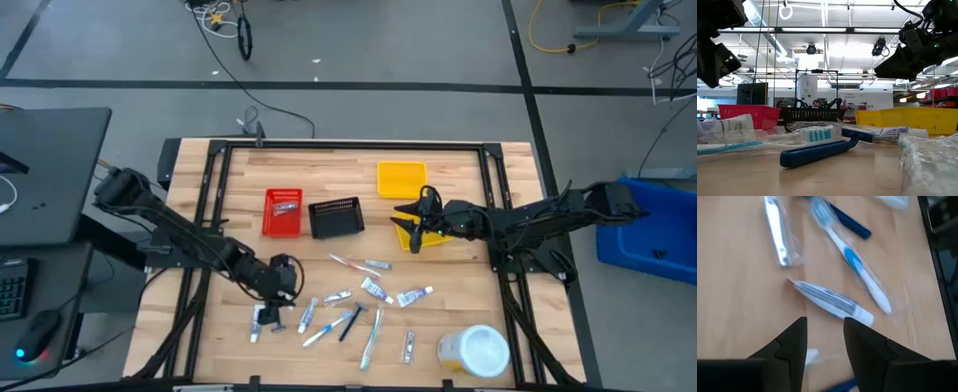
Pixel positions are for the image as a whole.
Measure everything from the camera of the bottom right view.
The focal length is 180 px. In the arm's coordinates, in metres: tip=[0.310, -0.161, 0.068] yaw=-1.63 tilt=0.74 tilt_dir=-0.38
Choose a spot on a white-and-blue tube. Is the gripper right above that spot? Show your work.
White-and-blue tube: pixel (833, 302)
Going straight down, the gripper lands at: (800, 338)
Error right in the image ≈ 0.027 m
Error up in the image ≈ 0.034 m
Image right, in the arm's axes = (cos(yaw), sin(yaw)) = (cos(-1.63), sin(-1.63)) = (-0.059, -0.998)
Image up, in the arm's axes = (-sin(yaw), cos(yaw)) = (0.998, -0.059)
Move = error right · image right + error up · image up = 0.027 · (-0.059, -0.998) + 0.034 · (0.998, -0.059) = (0.032, -0.029) m
Target = tip + move = (0.310, -0.161) + (0.032, -0.029) = (0.342, -0.190) m
Length of the move = √(0.032² + (-0.029)²) = 0.043 m
Lined up (within 0.02 m)? 0.043 ≥ 0.02, so no
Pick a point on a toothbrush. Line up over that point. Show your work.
Toothbrush: pixel (853, 258)
Going straight down, the gripper lands at: (800, 338)
Error right in the image ≈ 0.057 m
Error up in the image ≈ 0.092 m
Image right, in the arm's axes = (cos(yaw), sin(yaw)) = (cos(-1.63), sin(-1.63)) = (-0.059, -0.998)
Image up, in the arm's axes = (-sin(yaw), cos(yaw)) = (0.998, -0.059)
Move = error right · image right + error up · image up = 0.057 · (-0.059, -0.998) + 0.092 · (0.998, -0.059) = (0.088, -0.062) m
Target = tip + move = (0.310, -0.161) + (0.088, -0.062) = (0.398, -0.223) m
Length of the move = √(0.088² + (-0.062)²) = 0.108 m
Lined up before moving (within 0.02 m)? 0.108 ≥ 0.02, so no
